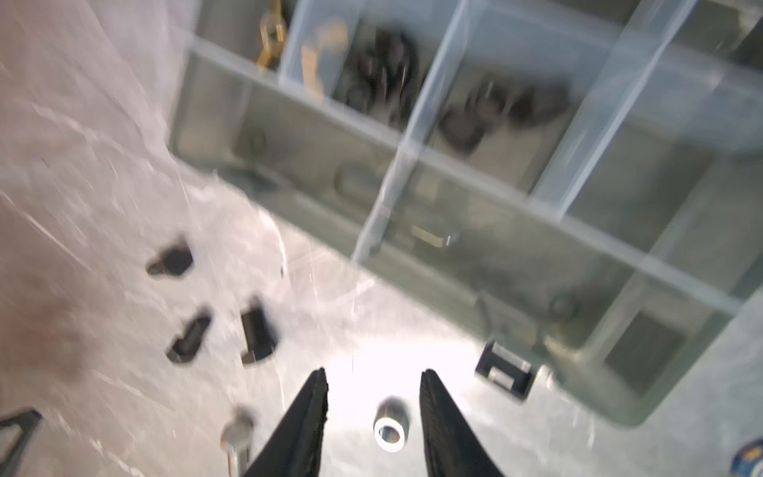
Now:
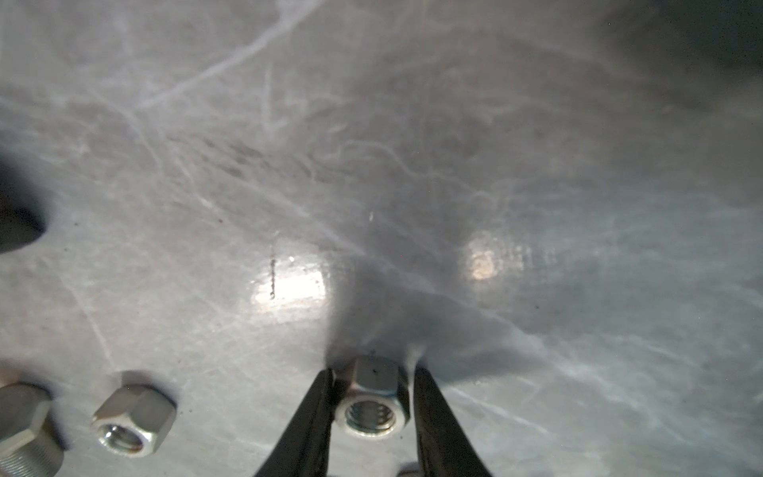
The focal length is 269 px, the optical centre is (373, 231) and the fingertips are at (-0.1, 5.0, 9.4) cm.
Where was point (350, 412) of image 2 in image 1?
[382, 432]
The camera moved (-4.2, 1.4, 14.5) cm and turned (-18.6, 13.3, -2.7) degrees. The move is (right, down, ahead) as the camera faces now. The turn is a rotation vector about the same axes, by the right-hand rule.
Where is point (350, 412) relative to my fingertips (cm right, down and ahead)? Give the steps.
Match in image 1: (382, 432)
Lens distortion: small, but non-square pixels can throw off triangulation
Depth by eye: about 9.0 cm
Right of the camera: about -0.8 cm
Down from the camera: about 5.7 cm
From the fingertips = (right, down, depth) - fingertips = (-0.8, 5.7, 9.0) - (-0.1, 5.0, 9.4) = (-0.7, 0.7, -0.4) cm
If I closed now, would that point be between the fingertips? yes
